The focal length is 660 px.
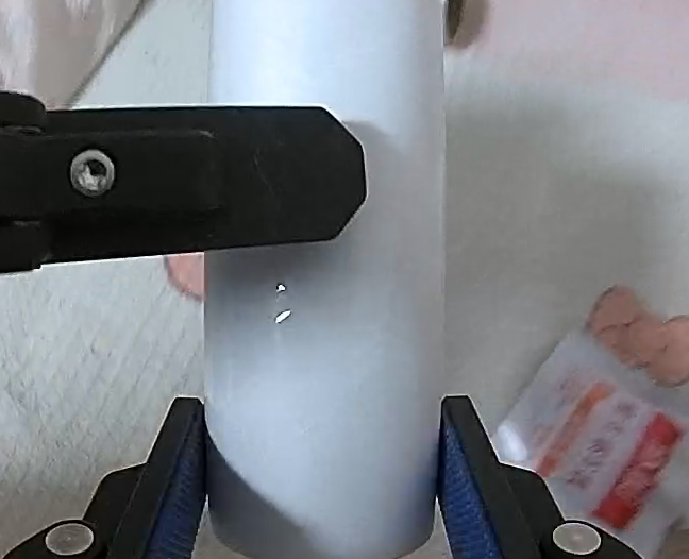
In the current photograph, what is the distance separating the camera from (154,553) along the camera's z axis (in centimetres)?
8.2

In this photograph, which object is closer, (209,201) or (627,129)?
(209,201)

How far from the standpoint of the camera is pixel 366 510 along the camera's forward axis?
0.109 m

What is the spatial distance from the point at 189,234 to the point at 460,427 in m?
0.062

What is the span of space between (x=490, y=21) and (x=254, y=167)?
13.72 inches

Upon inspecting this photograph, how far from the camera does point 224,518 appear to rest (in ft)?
0.376

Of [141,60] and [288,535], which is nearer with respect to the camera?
[288,535]

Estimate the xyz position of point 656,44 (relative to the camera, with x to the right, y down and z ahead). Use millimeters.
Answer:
(190, -138, 343)

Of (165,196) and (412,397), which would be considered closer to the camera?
(165,196)

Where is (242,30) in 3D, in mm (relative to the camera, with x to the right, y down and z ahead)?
(-17, -42, 105)

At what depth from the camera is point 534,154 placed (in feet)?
1.095

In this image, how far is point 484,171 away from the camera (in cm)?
33.2

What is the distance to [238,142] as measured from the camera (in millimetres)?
85

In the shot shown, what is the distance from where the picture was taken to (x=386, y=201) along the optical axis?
10.6cm

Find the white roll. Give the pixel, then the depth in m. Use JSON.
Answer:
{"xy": [324, 270], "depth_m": 0.105}

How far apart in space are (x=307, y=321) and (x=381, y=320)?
0.012 meters

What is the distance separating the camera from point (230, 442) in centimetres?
11.2

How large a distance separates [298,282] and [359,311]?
0.011 metres
